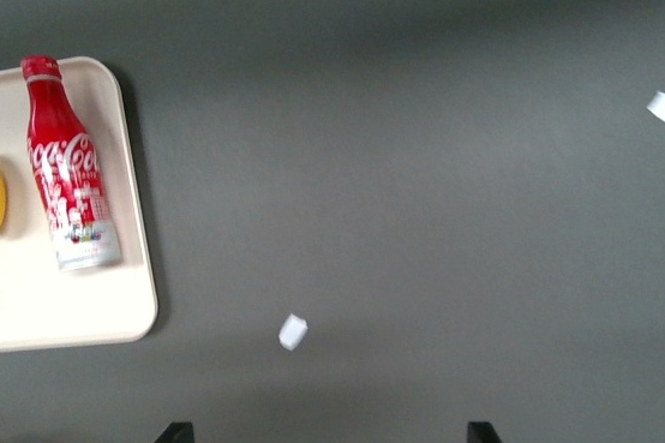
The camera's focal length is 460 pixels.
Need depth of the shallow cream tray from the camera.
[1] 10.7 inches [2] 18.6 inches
[2] 18.6 inches
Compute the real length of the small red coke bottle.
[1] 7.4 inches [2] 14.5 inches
[1] 7.4 inches
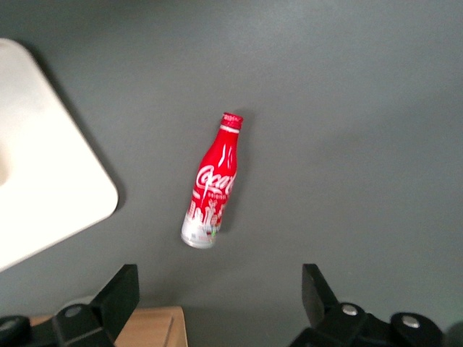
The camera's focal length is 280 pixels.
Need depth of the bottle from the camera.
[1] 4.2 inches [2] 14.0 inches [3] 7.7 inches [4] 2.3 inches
[2] 14.0 inches
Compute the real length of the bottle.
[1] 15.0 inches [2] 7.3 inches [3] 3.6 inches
[2] 7.3 inches
